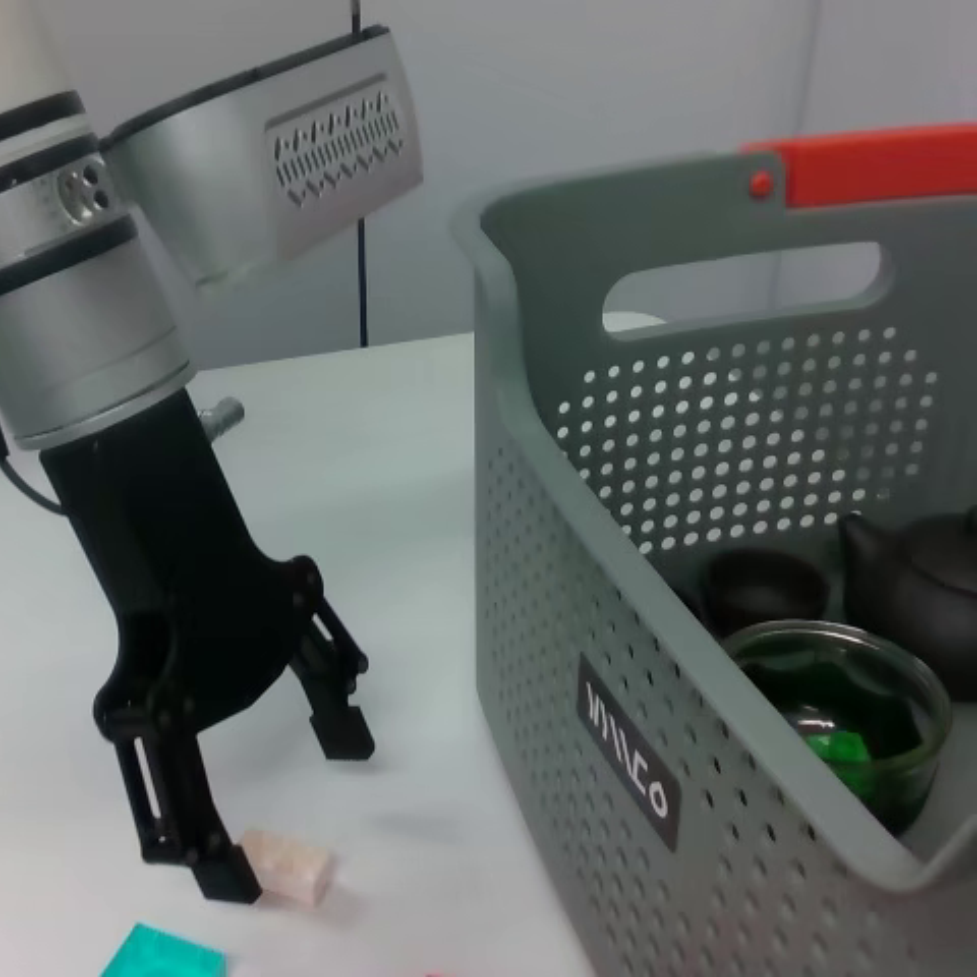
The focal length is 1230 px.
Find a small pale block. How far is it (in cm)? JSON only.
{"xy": [296, 870], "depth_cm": 41.0}
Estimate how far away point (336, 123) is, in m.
0.35
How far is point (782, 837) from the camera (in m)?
0.25
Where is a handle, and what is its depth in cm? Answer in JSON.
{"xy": [929, 161], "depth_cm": 44.8}
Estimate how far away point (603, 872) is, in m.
0.34
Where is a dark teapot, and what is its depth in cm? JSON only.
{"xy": [910, 579], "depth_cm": 46.8}
